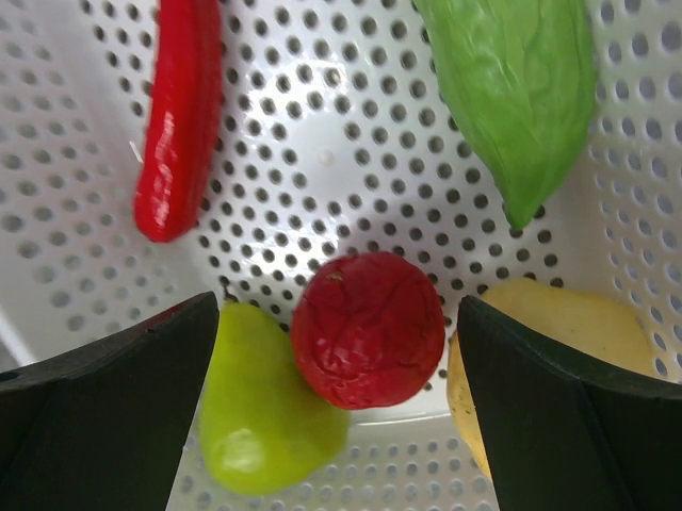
Q: Locate a green vegetable with one point. Don't guess: give "can't see it" if it isn't shown.
A: (516, 95)
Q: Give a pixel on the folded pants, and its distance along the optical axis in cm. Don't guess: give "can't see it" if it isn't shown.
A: can't see it
Q: Figure out whether the wrinkled red fruit at (368, 330) lies left or right of the hand. Don't guess: give "can't see it" if it isn't shown.
A: For the wrinkled red fruit at (368, 330), it's right.
Q: At which pixel can you see a yellow fruit, and how far away, in cm? Don't guess: give "can't see it" if it isn't shown.
A: (581, 319), 14.5 centimetres
Q: Estimate the left/right move needed to align the gripper with the red chili at (176, 118). Don't guess: give "can't see it" if it isn't shown.
A: Approximately 6.6 centimetres left.
